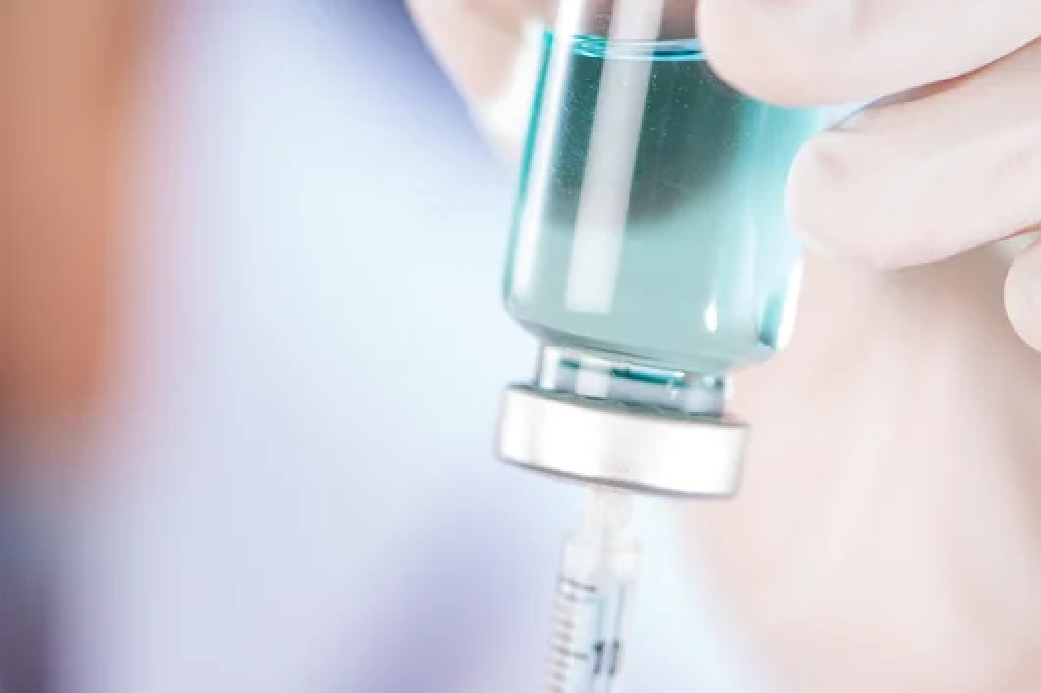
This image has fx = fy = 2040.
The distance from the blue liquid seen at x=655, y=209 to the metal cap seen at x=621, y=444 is 2.0 cm.
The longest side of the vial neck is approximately 1.6 cm.
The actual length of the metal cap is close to 2.0 cm.
